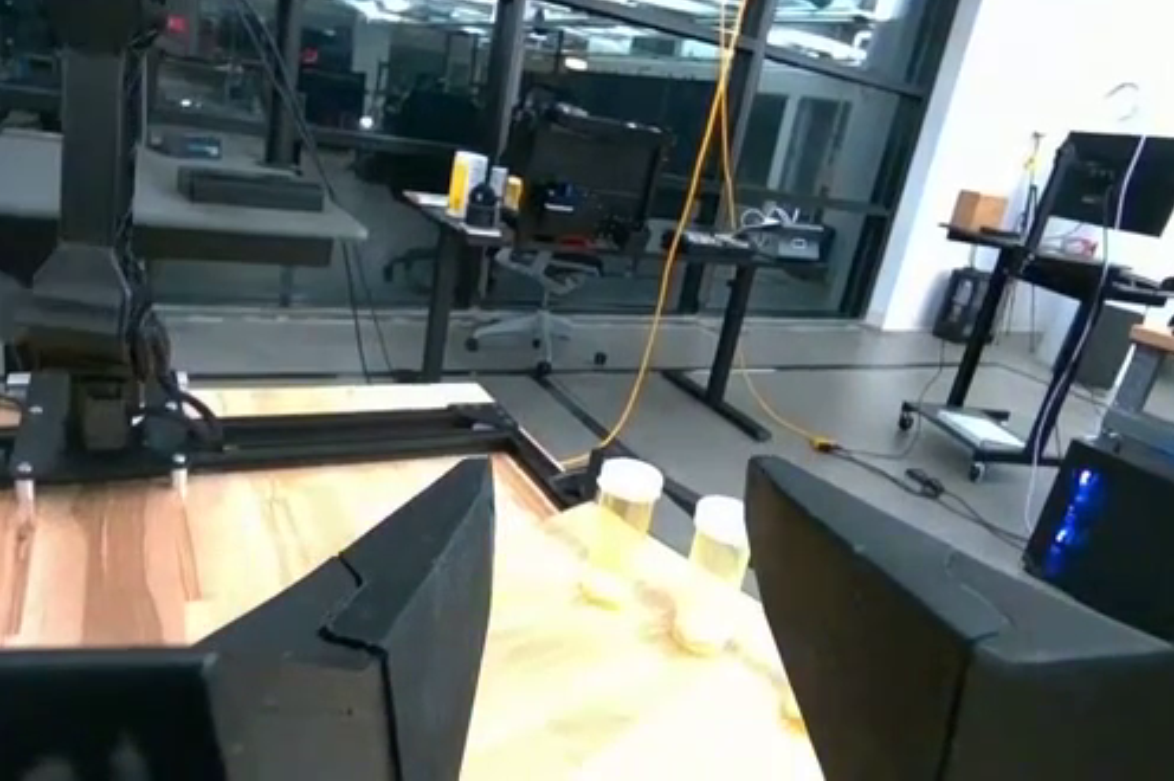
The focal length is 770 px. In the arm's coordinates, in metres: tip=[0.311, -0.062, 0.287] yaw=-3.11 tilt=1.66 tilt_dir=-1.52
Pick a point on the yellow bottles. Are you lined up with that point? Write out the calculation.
Yellow bottles: at (630, 498)
Spot straight below the gripper: below the picture
Gap right in the picture ≈ 0.035 m
Gap up in the picture ≈ 0.199 m
Picture right, in the arm's axes = (cos(yaw), sin(yaw)) = (cos(-3.11), sin(-3.11)) = (-1.000, -0.032)
Picture up, in the arm's axes = (-sin(yaw), cos(yaw)) = (0.032, -1.000)
Move = gap right × picture right + gap up × picture up = 0.035 × (-1.000, -0.032) + 0.199 × (0.032, -1.000) = (-0.029, -0.200) m
Goal = tip + move = (0.311, -0.062) + (-0.029, -0.200) = (0.282, -0.262) m
Length of the move = √((-0.029)² + (-0.200)²) = 0.202 m
Lined up (within 0.02 m)? 0.202 ≥ 0.02, so no
